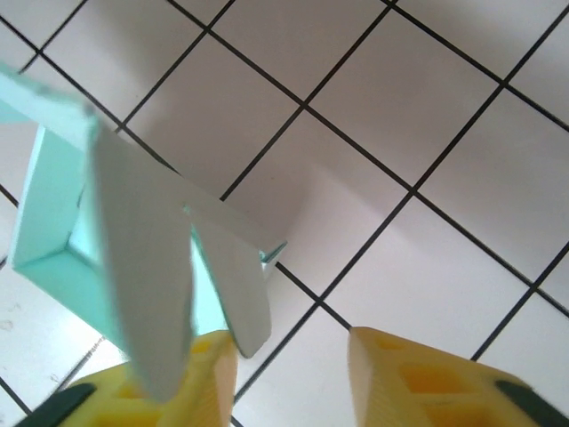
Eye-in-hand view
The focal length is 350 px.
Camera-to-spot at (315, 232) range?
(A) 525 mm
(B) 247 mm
(B) 247 mm
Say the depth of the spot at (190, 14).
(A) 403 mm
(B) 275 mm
(B) 275 mm
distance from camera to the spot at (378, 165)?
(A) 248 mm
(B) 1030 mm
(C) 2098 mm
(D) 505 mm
(A) 248 mm
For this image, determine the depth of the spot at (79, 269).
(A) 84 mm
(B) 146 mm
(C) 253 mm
(C) 253 mm
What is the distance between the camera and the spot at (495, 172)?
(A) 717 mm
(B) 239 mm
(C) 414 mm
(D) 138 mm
(B) 239 mm
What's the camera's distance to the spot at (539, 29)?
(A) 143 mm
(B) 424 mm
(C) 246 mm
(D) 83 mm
(C) 246 mm
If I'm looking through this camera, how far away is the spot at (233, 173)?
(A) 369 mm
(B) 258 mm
(B) 258 mm
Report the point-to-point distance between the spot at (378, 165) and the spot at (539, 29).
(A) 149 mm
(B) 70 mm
(A) 149 mm
